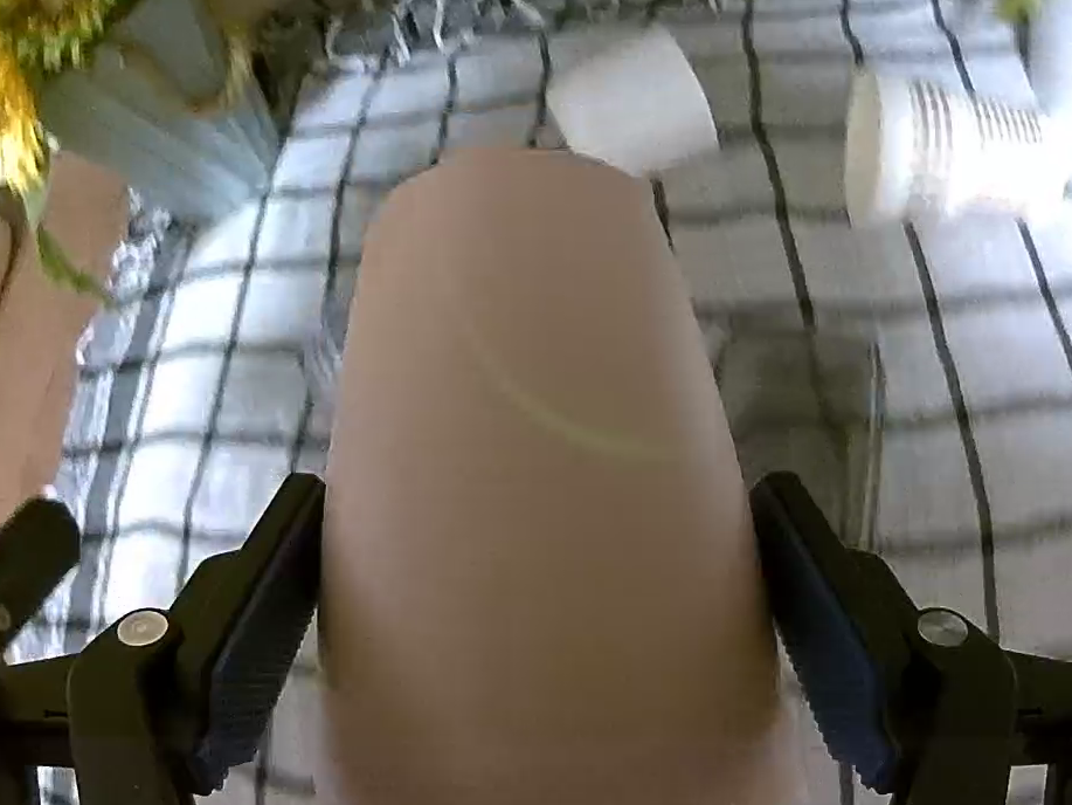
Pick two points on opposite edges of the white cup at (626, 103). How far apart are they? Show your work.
True span ≈ 6.9 cm
Edges: (557, 129), (698, 77)
Span in the image = √((698 − 557)² + (129 − 77)²) = 150 px
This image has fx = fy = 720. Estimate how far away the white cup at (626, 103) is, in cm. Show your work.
Depth = focal length × true span ÷ span in the image = 720 × 6.9 ÷ 150 = 33.1 cm
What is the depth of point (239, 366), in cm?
36.6
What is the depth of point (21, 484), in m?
0.375
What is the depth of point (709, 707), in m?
0.073
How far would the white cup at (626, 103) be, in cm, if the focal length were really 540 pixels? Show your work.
Depth = focal length × true span ÷ span in the image = 540 × 6.9 ÷ 150 = 24.8 cm
